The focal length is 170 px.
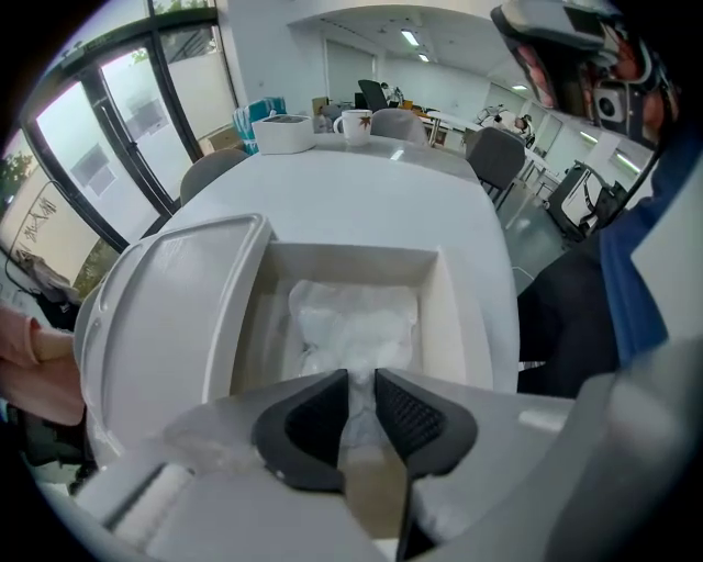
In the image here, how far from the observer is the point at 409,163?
1.021ft

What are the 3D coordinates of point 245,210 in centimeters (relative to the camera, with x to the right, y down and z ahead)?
(-18.4, -12.7, 23.1)

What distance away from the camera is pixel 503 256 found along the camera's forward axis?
0.181 metres

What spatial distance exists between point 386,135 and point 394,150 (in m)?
0.486

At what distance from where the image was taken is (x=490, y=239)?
19.6 cm

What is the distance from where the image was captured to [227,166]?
16.44 inches

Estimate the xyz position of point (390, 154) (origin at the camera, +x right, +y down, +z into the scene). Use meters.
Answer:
(0.083, -0.323, 0.336)

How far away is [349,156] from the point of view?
0.326 metres

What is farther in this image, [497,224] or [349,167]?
[349,167]

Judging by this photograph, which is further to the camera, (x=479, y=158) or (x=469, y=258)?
(x=479, y=158)

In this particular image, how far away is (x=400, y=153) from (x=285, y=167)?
11.08 inches

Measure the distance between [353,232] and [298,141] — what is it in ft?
1.181

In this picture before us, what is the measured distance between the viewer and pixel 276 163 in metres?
0.327

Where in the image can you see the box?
[462,317]

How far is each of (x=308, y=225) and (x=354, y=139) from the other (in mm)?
341

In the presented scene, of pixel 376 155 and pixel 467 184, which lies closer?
pixel 467 184

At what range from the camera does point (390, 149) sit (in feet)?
1.163

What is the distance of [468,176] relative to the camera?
0.299 m
